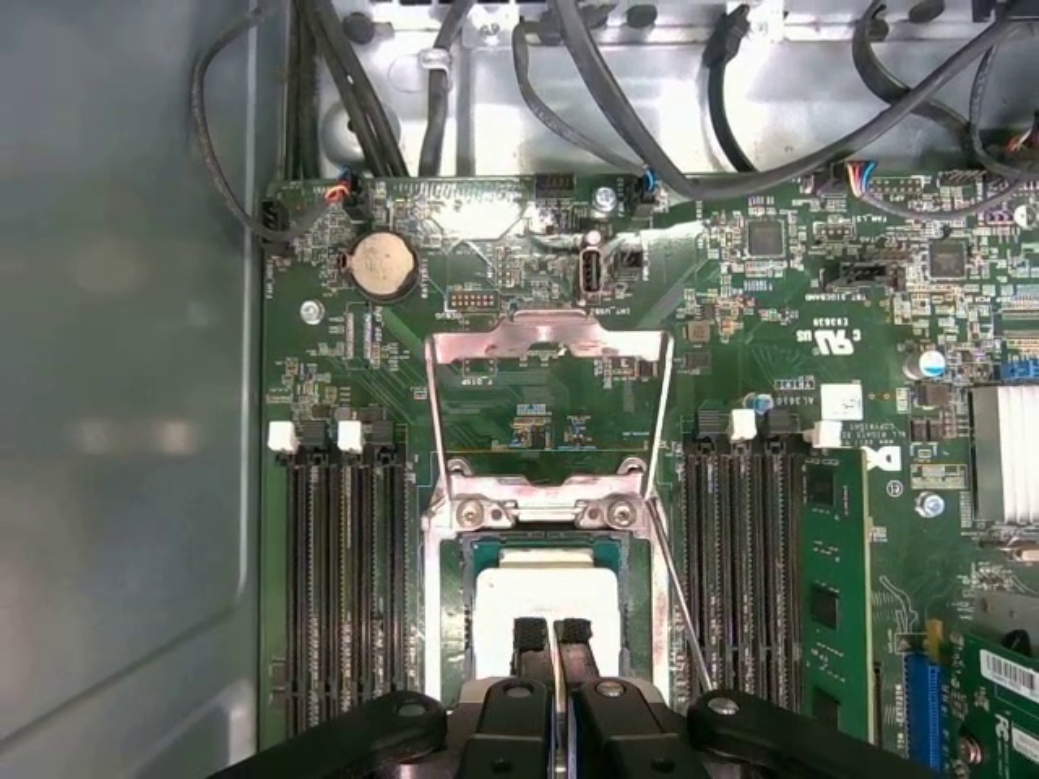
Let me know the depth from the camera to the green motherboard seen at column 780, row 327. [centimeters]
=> 20.5 centimeters
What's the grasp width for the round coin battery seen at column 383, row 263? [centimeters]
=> 2.3 centimeters
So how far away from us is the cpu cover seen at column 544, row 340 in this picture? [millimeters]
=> 194 millimeters
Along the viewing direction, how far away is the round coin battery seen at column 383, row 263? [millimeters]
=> 202 millimeters
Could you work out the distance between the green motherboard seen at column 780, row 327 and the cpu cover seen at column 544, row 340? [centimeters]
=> 7.6 centimeters
